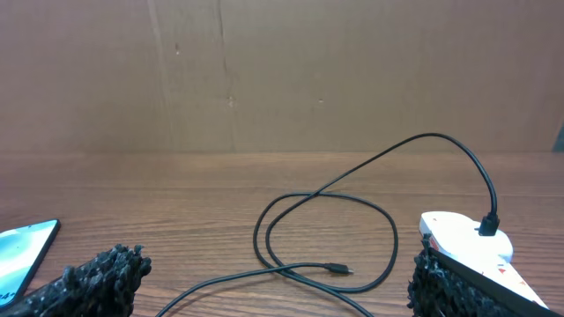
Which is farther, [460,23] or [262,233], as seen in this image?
[460,23]

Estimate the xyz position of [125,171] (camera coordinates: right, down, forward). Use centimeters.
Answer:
(-32.2, 2.9, 59.6)

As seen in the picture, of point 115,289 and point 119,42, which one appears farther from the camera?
point 119,42

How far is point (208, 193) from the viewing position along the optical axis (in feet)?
1.629

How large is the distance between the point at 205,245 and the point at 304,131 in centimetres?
33.4

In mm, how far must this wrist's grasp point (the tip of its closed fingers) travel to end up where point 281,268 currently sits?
249

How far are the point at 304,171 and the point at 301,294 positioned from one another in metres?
0.279

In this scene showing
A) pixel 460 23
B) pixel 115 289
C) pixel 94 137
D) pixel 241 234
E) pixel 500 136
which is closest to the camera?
pixel 115 289

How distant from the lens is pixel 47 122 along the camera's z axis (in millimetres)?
690

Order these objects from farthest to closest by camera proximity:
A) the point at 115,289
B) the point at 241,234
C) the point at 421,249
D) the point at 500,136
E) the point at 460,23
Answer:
the point at 500,136 > the point at 460,23 > the point at 241,234 > the point at 421,249 > the point at 115,289

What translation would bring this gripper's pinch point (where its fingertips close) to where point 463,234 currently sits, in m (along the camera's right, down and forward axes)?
(0.187, 0.044, 0.194)

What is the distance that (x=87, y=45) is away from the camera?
60.2 centimetres

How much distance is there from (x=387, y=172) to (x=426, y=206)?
115mm

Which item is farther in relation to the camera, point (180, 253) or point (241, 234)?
point (241, 234)

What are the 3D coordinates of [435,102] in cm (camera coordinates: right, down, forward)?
(31.0, -10.9, 56.4)

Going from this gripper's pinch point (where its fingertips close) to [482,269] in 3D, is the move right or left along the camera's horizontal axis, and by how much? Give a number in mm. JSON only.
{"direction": "right", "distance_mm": 195}

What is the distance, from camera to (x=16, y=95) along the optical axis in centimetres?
67.2

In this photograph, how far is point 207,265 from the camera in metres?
0.344

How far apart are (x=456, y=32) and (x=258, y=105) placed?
395 millimetres

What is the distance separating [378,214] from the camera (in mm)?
419

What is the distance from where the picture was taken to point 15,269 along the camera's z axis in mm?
344

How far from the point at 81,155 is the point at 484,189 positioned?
84.3 centimetres

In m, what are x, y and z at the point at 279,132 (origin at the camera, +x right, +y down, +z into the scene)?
(0.001, -0.054, 0.628)

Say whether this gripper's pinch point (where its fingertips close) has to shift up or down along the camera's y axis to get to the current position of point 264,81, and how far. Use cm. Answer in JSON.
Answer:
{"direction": "up", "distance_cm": 19.1}

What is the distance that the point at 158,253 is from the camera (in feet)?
1.207

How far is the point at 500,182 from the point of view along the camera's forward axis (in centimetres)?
47.6

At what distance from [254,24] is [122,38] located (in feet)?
0.920
